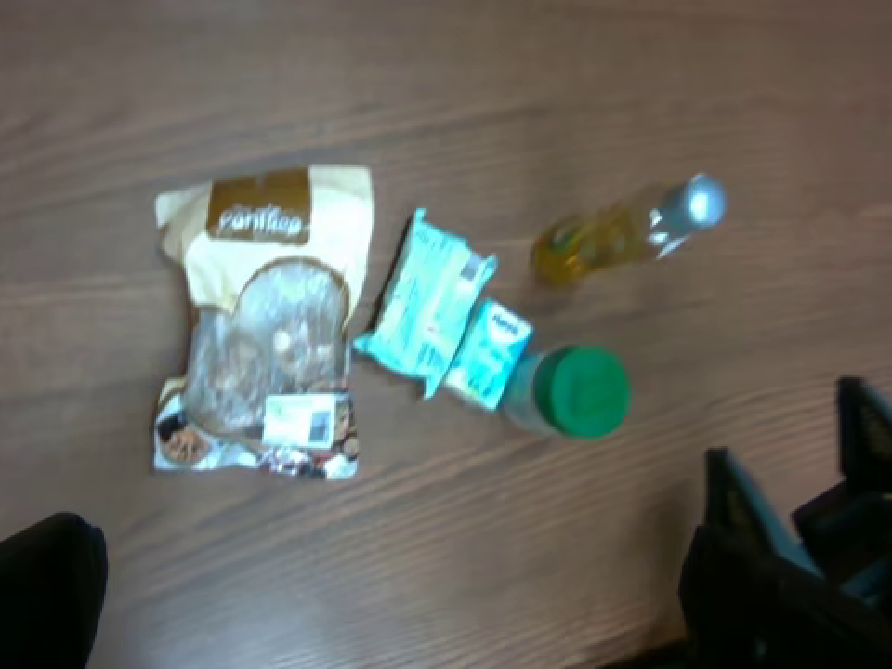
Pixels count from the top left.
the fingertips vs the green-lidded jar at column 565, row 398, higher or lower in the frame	Lower.
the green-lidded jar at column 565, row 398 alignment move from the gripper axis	Right: 12.3 centimetres, down: 15.1 centimetres.
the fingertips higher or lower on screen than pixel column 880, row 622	Higher.
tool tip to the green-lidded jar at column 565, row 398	34.7 centimetres.
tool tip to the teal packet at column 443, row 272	38.0 centimetres.
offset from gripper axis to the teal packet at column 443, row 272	Right: 4.2 centimetres, down: 8.8 centimetres.
